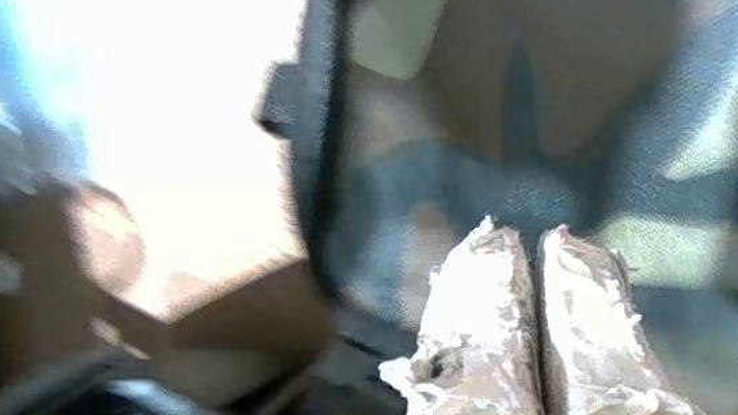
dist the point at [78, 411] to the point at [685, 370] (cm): 28
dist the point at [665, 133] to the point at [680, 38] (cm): 3
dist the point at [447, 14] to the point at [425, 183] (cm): 6
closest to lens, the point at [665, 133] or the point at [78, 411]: point at [665, 133]
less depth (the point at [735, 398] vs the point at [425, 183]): point at [735, 398]
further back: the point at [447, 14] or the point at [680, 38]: point at [447, 14]
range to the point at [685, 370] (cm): 26
